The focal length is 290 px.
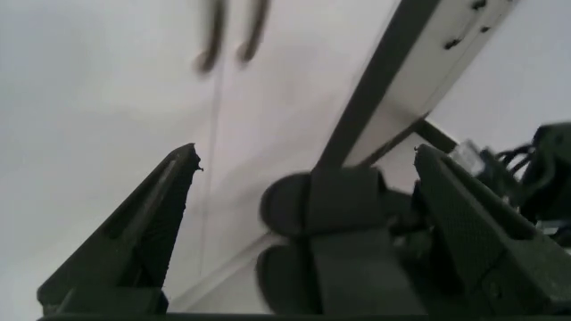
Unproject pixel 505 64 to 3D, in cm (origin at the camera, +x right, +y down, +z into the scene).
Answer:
(74.3, -32.9, 95.4)

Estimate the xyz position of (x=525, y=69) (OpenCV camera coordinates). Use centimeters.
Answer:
(78.6, -30.1, 92.3)

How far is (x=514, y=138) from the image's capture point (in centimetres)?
102.4

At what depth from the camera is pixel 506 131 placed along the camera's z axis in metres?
1.032

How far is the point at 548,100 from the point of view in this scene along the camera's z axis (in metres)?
0.914

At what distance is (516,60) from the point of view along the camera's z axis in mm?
929

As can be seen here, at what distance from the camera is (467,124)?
1.116 meters

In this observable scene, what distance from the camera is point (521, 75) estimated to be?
3.072ft

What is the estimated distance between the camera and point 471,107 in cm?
108.2

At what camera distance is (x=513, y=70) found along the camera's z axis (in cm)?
94.6

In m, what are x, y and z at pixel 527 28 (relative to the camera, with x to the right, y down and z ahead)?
(0.754, -0.412, 0.879)

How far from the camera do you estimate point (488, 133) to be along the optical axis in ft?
3.530
